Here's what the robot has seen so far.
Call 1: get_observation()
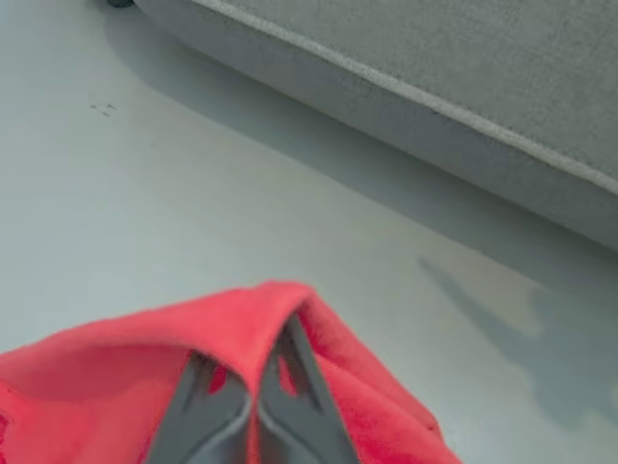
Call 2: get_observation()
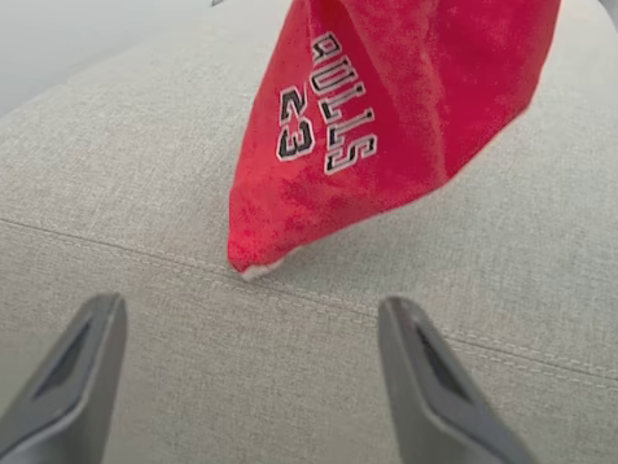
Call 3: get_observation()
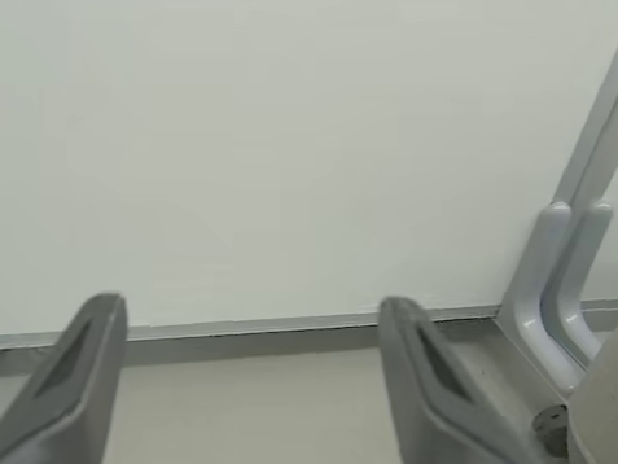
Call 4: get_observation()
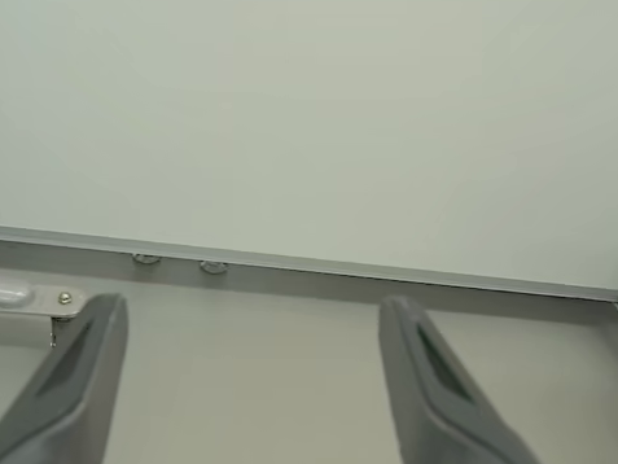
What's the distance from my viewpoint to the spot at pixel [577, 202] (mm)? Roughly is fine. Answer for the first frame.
Measured from the camera, the spot at pixel [577, 202] is 389 mm away.
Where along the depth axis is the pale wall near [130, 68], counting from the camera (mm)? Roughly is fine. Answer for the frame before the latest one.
The distance between the lens and the pale wall near [130, 68] is 547 mm.
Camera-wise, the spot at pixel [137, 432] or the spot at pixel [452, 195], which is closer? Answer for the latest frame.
Depth-wise, of the spot at pixel [137, 432] and the spot at pixel [452, 195], the nearer is the spot at pixel [137, 432].
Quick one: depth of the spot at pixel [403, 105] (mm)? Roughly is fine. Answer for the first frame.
Along the camera's viewing axis, the spot at pixel [403, 105] is 391 mm out.
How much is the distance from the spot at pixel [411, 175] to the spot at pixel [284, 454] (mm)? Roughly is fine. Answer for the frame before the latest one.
A string stretched from the spot at pixel [411, 175] to the spot at pixel [284, 454] would measure 336 mm.
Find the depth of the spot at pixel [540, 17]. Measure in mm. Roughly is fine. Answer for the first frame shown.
Seen from the camera, the spot at pixel [540, 17] lies at a depth of 311 mm.
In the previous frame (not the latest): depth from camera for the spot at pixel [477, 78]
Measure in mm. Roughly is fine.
Relative to the camera, the spot at pixel [477, 78] sits at a depth of 676 mm.
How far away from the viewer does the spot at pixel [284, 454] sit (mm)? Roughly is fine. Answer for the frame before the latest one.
From where the picture was taken, the spot at pixel [284, 454] is about 680 mm away.
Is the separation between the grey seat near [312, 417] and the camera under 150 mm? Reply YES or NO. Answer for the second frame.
NO
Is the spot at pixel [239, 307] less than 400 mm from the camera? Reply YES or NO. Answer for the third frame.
NO
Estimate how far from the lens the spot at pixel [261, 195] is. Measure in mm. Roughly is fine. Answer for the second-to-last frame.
The range from the camera to the spot at pixel [261, 195] is 660 mm.
